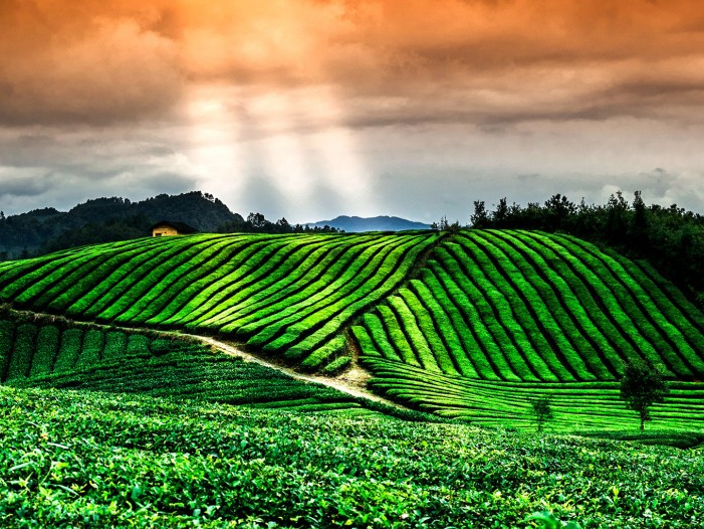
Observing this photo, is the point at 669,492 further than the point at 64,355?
No

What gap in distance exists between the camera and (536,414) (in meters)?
51.7

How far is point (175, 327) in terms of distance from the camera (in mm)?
75559

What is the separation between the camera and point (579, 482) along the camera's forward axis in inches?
621

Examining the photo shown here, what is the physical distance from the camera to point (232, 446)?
1537cm

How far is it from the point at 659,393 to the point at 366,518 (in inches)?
1885

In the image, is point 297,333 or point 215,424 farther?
point 297,333

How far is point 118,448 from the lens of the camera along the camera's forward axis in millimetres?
13268

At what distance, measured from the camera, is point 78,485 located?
10.8m

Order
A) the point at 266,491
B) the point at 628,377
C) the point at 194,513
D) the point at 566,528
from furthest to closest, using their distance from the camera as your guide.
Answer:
1. the point at 628,377
2. the point at 266,491
3. the point at 194,513
4. the point at 566,528

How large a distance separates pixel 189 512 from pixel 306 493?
212 centimetres

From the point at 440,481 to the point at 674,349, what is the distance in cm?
7186

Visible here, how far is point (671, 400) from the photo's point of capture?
6526 centimetres

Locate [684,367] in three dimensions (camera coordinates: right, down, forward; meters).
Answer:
(37.94, 11.79, 73.00)

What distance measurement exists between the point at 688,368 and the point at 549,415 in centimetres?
3407

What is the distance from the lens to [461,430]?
91.8ft

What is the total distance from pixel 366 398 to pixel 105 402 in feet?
104

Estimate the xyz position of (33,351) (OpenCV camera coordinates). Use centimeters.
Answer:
(-3604, 986, 6997)

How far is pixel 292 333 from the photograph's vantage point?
69.1 metres

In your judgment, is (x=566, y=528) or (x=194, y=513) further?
(x=194, y=513)

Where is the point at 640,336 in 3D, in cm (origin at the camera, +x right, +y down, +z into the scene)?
(3559, 890, 7880)

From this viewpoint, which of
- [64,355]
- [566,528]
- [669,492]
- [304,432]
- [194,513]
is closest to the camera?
[566,528]

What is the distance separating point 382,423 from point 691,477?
10914mm
